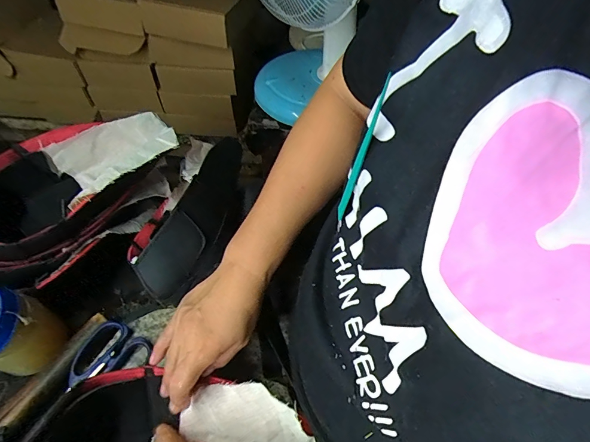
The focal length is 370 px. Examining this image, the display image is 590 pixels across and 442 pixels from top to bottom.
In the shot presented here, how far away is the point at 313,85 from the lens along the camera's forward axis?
840mm

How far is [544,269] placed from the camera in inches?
5.63

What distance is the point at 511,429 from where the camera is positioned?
0.436 feet

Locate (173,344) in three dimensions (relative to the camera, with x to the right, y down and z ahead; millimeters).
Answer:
(-120, 121, 357)

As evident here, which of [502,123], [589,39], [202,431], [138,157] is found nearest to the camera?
[589,39]

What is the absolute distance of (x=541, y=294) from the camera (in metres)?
0.143

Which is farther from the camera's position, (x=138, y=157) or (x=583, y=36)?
(x=138, y=157)

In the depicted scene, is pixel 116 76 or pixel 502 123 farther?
pixel 116 76

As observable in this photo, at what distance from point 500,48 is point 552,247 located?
0.088m

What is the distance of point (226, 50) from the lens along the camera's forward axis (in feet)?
2.705

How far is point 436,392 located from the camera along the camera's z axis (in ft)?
0.543

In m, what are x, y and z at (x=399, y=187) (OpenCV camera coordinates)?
(0.058, -0.019, 0.207)

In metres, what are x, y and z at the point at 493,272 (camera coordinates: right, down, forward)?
(0.086, 0.022, 0.163)

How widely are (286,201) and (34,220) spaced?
376 millimetres

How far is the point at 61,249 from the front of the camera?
430 millimetres

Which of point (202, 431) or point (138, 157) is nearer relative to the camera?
point (202, 431)

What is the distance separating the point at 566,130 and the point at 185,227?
0.345 m

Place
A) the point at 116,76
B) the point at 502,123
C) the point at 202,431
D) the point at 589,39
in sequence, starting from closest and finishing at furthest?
the point at 589,39 → the point at 502,123 → the point at 202,431 → the point at 116,76

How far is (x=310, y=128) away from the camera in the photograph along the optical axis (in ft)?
1.180

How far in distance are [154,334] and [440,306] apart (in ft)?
1.170

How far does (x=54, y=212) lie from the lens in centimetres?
51.1

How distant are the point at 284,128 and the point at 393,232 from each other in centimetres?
65.2

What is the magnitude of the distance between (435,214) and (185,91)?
0.919 metres
